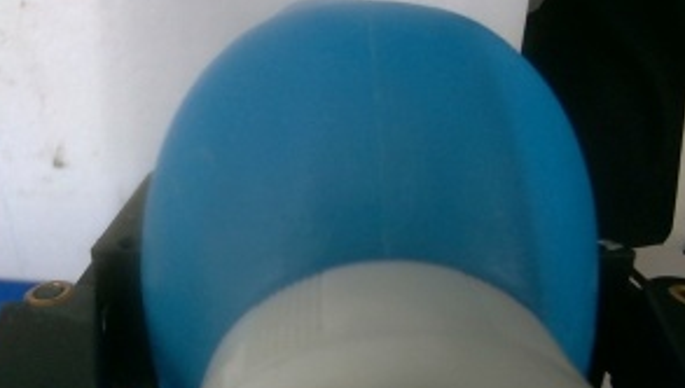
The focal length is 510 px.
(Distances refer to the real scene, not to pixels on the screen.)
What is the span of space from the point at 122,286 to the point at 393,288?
0.160 ft

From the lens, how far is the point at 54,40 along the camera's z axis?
0.26 metres

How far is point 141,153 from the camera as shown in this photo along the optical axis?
0.28 meters

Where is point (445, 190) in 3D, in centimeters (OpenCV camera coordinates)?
(1.5, -0.1, 7.8)

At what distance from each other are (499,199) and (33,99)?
0.921 ft

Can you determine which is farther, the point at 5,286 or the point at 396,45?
the point at 5,286

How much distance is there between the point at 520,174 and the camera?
0.266ft

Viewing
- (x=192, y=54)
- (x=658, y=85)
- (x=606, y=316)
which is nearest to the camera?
(x=606, y=316)

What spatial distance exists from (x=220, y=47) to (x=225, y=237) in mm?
209

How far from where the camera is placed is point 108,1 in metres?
0.25

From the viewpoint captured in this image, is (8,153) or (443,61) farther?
(8,153)

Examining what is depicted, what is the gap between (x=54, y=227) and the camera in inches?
11.90

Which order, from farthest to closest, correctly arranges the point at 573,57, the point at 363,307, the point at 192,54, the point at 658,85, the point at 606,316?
1. the point at 573,57
2. the point at 658,85
3. the point at 192,54
4. the point at 606,316
5. the point at 363,307

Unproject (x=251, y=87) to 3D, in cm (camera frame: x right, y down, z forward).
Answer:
(-1.5, -1.7, 8.2)

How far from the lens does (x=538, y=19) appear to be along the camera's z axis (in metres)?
0.41

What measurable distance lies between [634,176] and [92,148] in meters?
0.37

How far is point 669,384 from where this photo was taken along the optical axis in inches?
2.95

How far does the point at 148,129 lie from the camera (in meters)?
0.28

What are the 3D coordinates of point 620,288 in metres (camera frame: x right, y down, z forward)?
(0.047, 0.016, 0.093)

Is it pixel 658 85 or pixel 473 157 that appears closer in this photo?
pixel 473 157

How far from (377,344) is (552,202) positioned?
41mm

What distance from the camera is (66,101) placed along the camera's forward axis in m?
0.27
